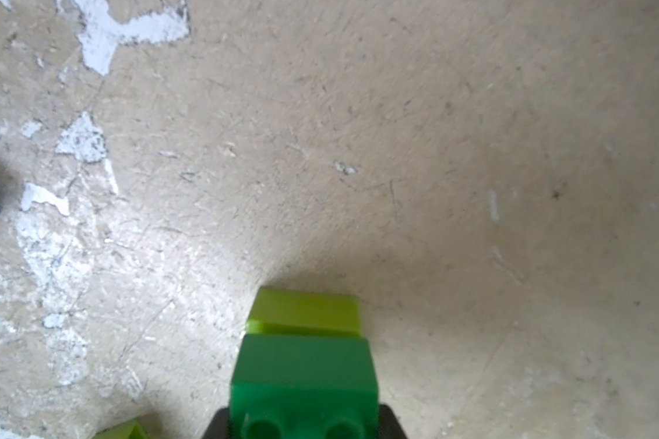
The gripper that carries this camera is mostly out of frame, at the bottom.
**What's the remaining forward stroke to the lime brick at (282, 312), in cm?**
2.4

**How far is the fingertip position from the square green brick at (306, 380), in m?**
0.019

